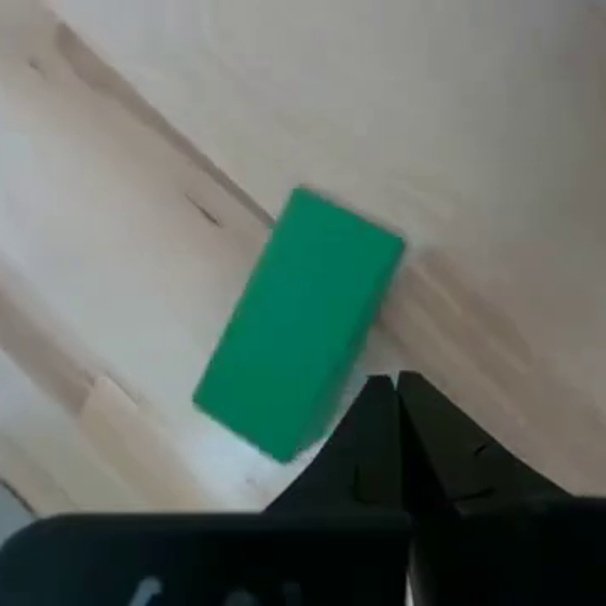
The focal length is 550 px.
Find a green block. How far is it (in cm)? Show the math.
Pixel: (295, 335)
Edge pixels: (247, 437), (355, 215)
Size in pixels = √((355 - 247)² + (437 - 215)²) = 247 px
True size ≈ 5.6 cm
Depth = focal length · true size / size in pixels = 550 · 5.6 / 247 = 12.5 cm
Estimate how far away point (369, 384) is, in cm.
10.0
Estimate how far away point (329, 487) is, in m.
0.062
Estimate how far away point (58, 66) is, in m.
0.143
